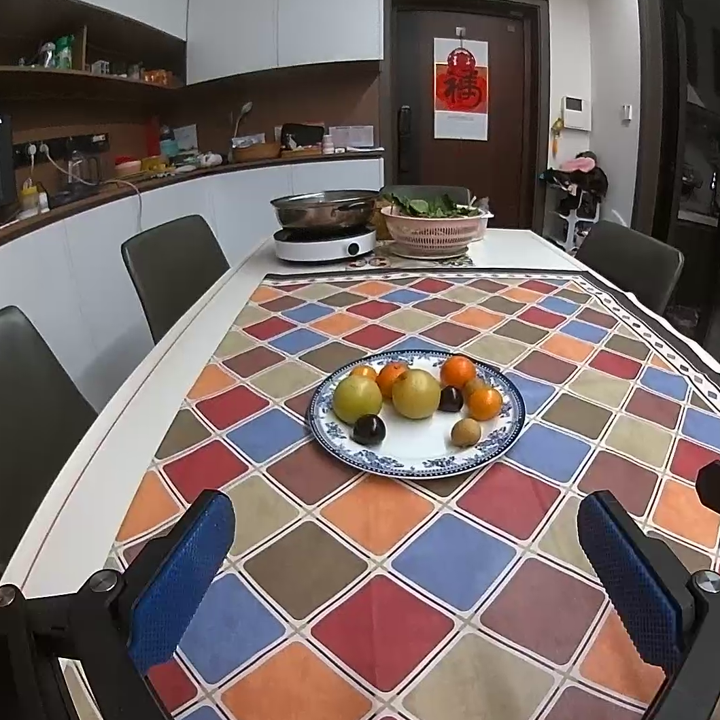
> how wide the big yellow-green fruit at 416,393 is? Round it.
2 inches.
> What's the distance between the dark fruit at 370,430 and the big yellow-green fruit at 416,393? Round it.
2 inches.
